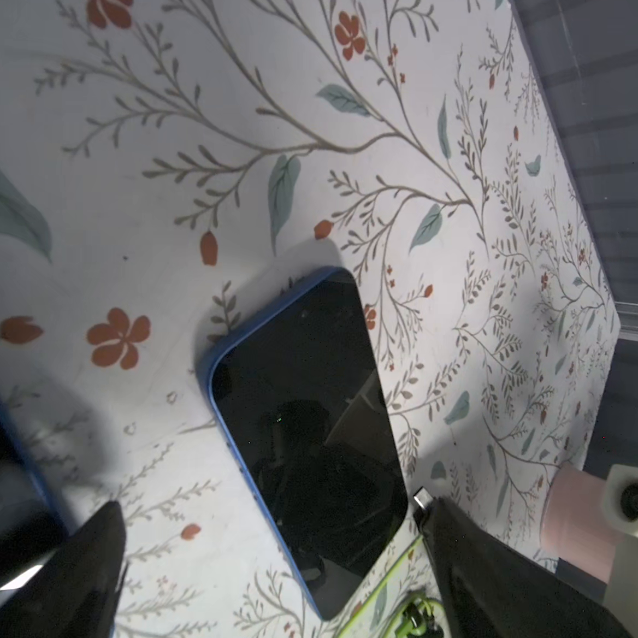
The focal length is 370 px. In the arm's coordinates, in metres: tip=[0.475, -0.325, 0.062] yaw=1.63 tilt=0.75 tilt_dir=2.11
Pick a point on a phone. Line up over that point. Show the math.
Phone: at (291, 384)
Where the gripper would land: (201, 454)
Offset right in the image: about 0.033 m
Offset up in the image: about 0.019 m
Image right, in the arm's axes = (cos(yaw), sin(yaw)) = (cos(1.63), sin(1.63)) = (-0.059, 0.998)
Image up, in the arm's axes = (-sin(yaw), cos(yaw)) = (-0.998, -0.059)
Move = offset right * image right + offset up * image up = 0.033 * (-0.059, 0.998) + 0.019 * (-0.998, -0.059) = (-0.021, 0.032) m
New position = tip + move = (0.475, -0.325) + (-0.021, 0.032) = (0.454, -0.293) m
Distance to move = sqrt((-0.021)^2 + 0.032^2) = 0.038 m
Lined up before the move (within 0.02 m)? 0.038 >= 0.02, so no
